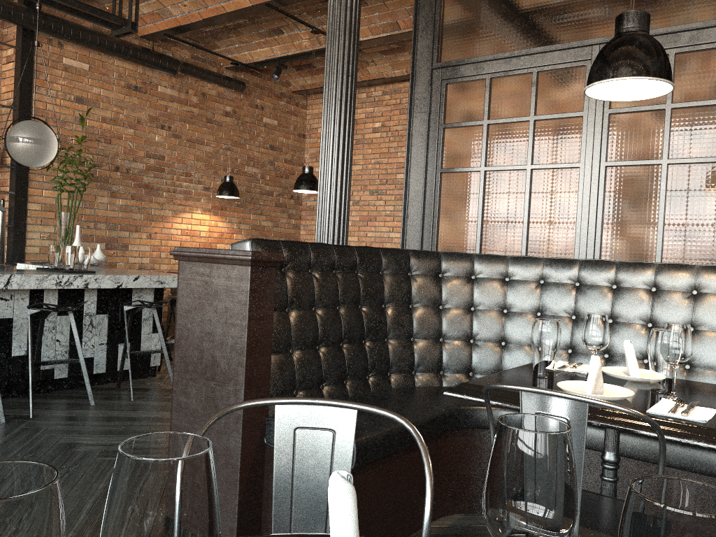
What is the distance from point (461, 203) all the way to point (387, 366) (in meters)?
1.45

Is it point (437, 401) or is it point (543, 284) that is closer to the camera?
point (437, 401)

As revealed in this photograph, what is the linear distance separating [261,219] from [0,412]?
17.0 feet

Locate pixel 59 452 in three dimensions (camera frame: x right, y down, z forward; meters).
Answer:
(-1.62, 1.00, 3.36)

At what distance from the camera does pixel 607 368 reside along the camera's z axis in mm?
2432

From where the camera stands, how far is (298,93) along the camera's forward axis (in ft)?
29.8

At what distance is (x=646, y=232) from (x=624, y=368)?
50.4 inches

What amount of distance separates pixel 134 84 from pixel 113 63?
32 cm

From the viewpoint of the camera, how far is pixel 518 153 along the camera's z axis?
3890 millimetres

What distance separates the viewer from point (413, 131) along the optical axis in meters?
4.34

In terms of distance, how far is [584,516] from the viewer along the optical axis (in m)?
1.75

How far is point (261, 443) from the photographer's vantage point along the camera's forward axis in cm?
244

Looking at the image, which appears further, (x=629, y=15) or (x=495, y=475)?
(x=629, y=15)

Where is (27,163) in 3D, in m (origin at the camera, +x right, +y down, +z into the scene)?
(-2.41, -0.76, 4.52)

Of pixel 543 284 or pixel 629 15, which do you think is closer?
pixel 629 15

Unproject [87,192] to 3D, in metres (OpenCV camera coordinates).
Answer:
(-2.89, -0.81, 6.62)

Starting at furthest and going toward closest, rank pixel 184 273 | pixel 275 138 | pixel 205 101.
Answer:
pixel 275 138
pixel 205 101
pixel 184 273

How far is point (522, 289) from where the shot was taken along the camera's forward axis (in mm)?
3317

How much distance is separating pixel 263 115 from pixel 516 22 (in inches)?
208

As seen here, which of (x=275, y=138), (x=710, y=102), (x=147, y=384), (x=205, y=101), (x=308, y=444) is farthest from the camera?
(x=275, y=138)

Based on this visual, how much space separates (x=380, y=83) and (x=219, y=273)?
669cm

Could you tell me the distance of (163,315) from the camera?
24.6 ft

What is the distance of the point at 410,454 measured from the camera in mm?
2553
